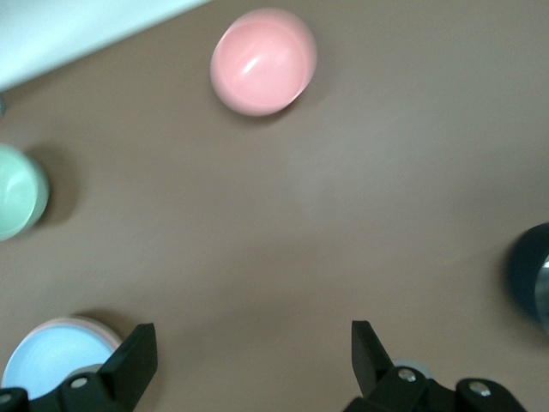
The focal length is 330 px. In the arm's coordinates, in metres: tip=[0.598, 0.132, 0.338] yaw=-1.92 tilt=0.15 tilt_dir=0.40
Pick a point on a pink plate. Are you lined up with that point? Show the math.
Pink plate: at (263, 59)
Where the gripper would land: (291, 244)
Offset right in the picture: about -0.036 m
Offset up in the picture: about 0.278 m
Picture right, in the arm's axes = (cos(yaw), sin(yaw)) = (cos(-1.92), sin(-1.92)) = (-0.342, -0.940)
Picture up, in the arm's axes = (-sin(yaw), cos(yaw)) = (0.940, -0.342)
Move = offset right * picture right + offset up * picture up = -0.036 * (-0.342, -0.940) + 0.278 * (0.940, -0.342) = (0.274, -0.061) m
New position = tip + move = (0.598, 0.132) + (0.274, -0.061) = (0.872, 0.071) m
Distance to move = sqrt(0.274^2 + (-0.061)^2) = 0.281 m
Lined up (within 0.02 m)? 0.281 >= 0.02, so no
